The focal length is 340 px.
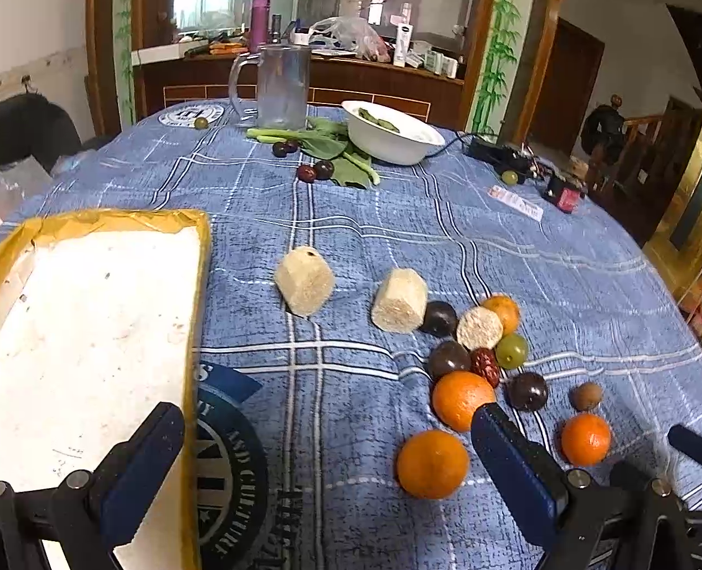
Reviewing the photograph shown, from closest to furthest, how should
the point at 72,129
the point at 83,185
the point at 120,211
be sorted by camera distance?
1. the point at 120,211
2. the point at 83,185
3. the point at 72,129

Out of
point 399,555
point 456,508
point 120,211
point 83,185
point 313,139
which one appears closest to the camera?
point 399,555

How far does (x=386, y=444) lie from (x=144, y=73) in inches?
56.47

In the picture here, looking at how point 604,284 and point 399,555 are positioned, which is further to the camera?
point 604,284

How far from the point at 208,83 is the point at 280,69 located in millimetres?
802

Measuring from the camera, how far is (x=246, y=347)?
0.20 metres

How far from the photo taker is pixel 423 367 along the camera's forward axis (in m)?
0.21

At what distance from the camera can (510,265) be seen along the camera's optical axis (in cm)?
32.0

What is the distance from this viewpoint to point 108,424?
143 millimetres

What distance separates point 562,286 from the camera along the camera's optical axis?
311 mm

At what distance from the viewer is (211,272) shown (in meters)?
0.24

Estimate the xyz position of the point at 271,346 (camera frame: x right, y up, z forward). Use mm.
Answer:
(-49, -38, 204)

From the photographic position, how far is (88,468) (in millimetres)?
120

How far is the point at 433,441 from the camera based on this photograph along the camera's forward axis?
147 millimetres

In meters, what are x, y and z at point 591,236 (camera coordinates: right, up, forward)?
(0.360, 0.078, 0.413)

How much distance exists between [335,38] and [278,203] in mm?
1060

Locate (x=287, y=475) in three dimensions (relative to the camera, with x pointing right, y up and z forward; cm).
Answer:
(-3.1, -9.4, 14.8)

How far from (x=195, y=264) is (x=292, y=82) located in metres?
0.34

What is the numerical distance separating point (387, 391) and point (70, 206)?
0.38 metres

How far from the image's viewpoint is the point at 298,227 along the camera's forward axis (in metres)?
0.30

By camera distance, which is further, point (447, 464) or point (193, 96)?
point (193, 96)

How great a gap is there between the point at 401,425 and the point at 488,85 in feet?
4.56

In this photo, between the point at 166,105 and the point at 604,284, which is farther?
the point at 166,105
